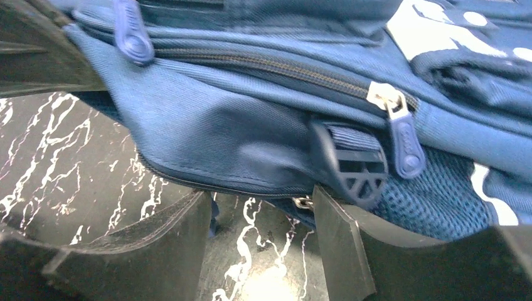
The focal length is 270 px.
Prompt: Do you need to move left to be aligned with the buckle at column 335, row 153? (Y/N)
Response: N

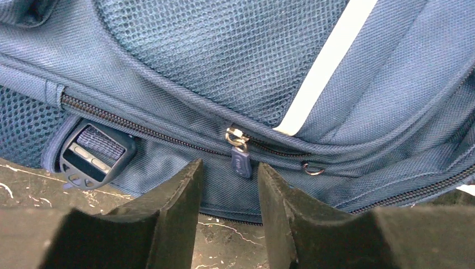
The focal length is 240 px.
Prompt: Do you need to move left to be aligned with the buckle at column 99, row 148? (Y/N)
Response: Y

